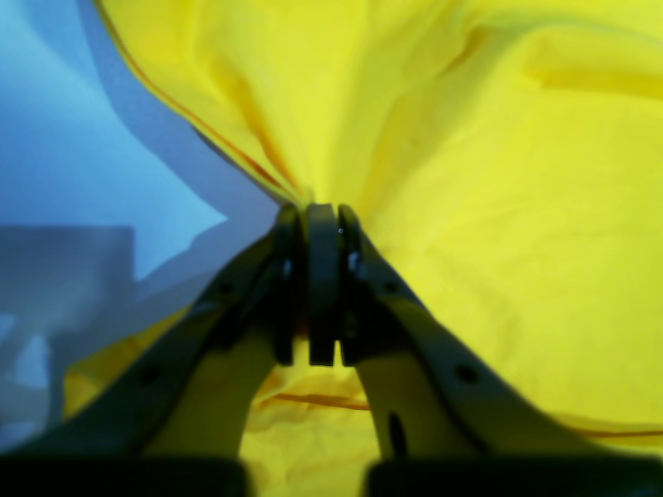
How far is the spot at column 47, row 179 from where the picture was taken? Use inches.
5.0in from the camera.

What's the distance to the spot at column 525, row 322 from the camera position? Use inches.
About 6.6in from the camera.

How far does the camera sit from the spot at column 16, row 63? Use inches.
Looks like 4.7in.

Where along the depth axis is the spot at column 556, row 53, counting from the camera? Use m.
Around 0.148m.

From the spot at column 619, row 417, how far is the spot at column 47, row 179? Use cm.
Around 27.0cm.

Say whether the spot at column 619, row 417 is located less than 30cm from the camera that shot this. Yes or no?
yes

